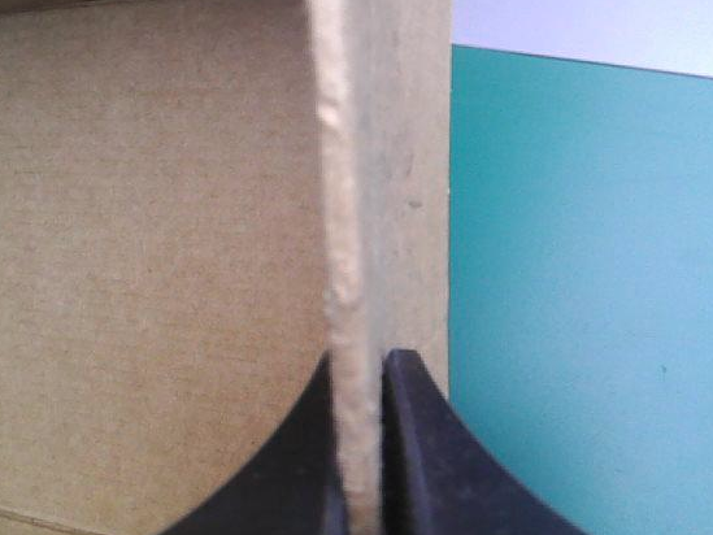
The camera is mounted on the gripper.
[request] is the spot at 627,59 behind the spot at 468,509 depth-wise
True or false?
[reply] true
